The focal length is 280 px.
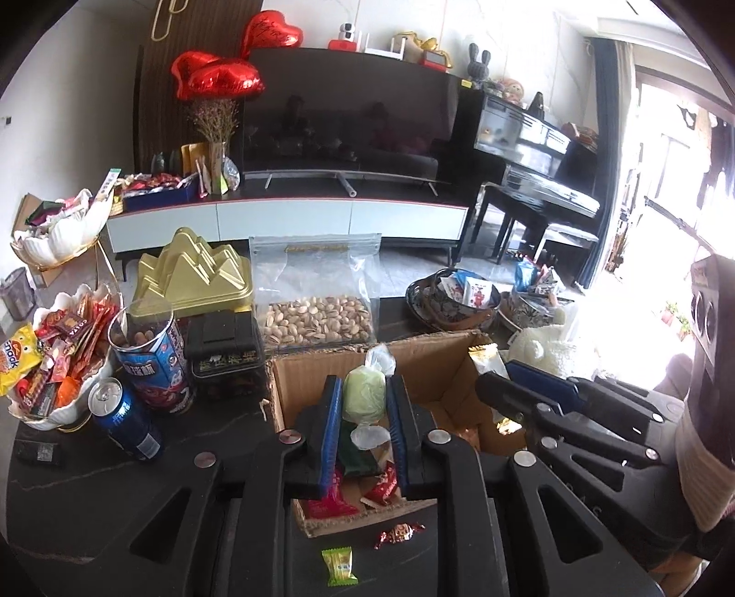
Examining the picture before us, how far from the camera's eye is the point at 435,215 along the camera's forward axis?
142.2 cm

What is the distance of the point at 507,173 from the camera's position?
1198 mm

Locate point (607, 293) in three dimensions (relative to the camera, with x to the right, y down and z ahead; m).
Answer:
(2.235, -0.170, 1.877)

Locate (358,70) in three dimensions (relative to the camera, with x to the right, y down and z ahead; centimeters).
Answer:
(-3.0, -123.8, 104.9)

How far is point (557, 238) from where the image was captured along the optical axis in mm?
1452

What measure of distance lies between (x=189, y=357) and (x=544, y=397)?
1.221 ft

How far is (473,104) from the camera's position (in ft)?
4.00

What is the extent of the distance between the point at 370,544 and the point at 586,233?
2.18 meters

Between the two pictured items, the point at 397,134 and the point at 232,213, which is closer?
the point at 232,213

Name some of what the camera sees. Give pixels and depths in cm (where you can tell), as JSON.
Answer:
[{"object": "red foil candy", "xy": [398, 534], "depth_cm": 23.6}, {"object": "dark desk", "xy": [92, 505]}, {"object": "blue can", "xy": [127, 423]}, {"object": "small green packet", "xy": [339, 566]}]

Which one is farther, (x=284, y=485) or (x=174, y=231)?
(x=174, y=231)

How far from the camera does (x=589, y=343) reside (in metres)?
0.41

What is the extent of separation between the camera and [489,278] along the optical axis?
1700 mm

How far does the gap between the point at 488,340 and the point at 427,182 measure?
1539 mm

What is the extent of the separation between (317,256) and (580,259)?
2217 mm

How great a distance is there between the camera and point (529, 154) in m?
1.44

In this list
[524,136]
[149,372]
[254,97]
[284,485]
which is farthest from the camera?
[524,136]

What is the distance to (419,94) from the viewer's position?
3.937 feet
